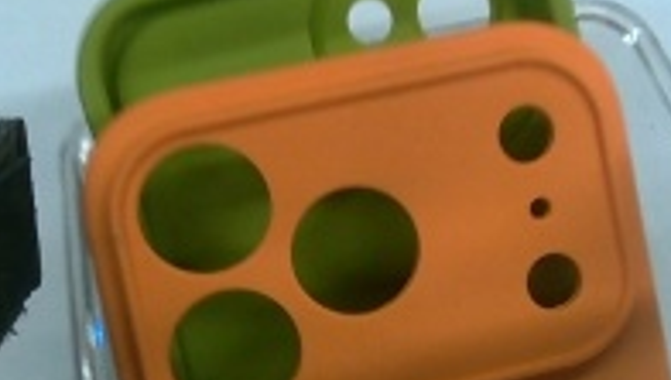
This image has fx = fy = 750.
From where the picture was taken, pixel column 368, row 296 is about 10.3 cm away.
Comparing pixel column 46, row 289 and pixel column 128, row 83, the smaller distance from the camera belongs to pixel column 128, row 83.
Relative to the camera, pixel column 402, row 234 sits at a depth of 10.2 cm.
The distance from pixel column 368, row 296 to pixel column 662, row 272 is 11.2 cm.
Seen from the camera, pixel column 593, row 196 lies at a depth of 10.3 cm.
